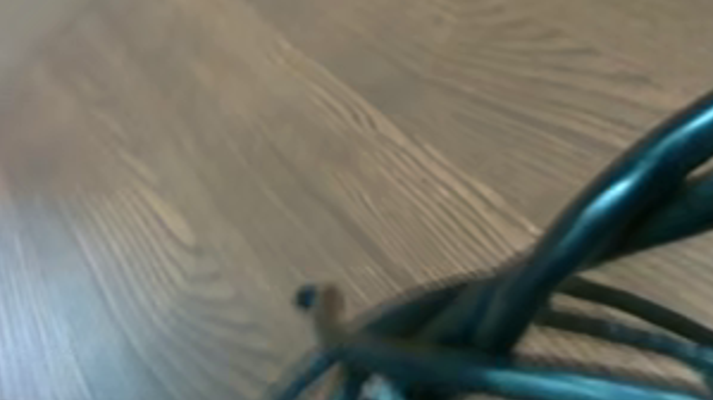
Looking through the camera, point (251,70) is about 0.688 m away.
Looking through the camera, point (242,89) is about 0.678 m away.
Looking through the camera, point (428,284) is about 0.467 m away.
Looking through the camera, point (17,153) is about 0.813 m away.
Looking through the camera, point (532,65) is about 0.519 m away.
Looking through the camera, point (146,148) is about 0.703 m away.
